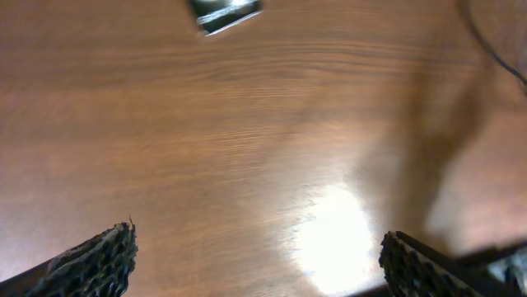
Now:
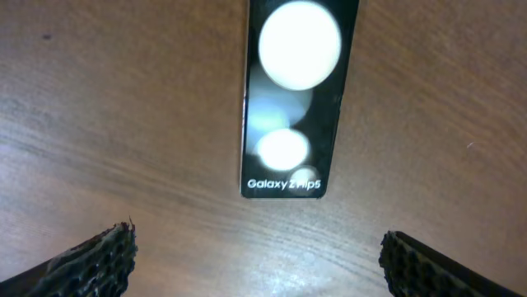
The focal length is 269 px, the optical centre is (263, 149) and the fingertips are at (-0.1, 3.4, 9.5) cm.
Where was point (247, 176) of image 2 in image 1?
[200, 14]
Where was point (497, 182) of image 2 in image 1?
out of view
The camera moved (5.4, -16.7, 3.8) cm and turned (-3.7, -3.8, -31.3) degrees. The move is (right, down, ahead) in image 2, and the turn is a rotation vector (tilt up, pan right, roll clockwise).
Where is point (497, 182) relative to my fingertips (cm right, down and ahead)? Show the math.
Match in image 1: out of view, so can't triangulate
Estimated depth ≈ 24.7 cm
Right of the camera ≈ 21.8 cm
Down from the camera ≈ 3.1 cm
From the fingertips = (right, down, depth) − fingertips = (21.8, 3.1, 24.7) − (-0.1, 3.4, 9.5) = (21.9, -0.3, 15.2) cm
If I closed now, would that point be between the fingertips? no
